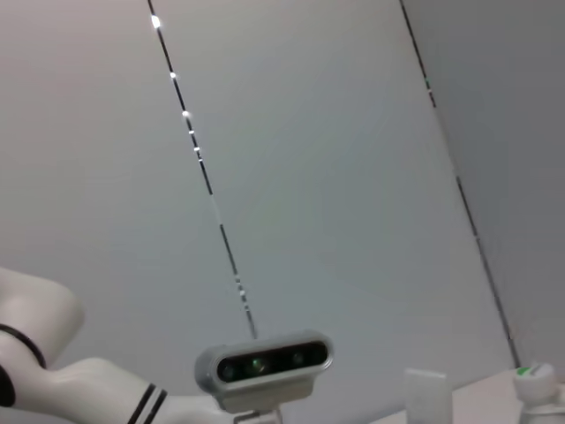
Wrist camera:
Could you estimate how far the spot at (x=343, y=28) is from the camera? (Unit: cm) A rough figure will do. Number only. 90
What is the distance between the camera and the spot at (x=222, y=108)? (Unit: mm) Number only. 872
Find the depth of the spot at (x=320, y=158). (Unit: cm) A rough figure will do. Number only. 89
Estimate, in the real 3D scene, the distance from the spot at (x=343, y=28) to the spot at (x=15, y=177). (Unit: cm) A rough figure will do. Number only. 58
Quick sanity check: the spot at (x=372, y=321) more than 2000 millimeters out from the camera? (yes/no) No
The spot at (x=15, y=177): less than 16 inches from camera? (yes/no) No
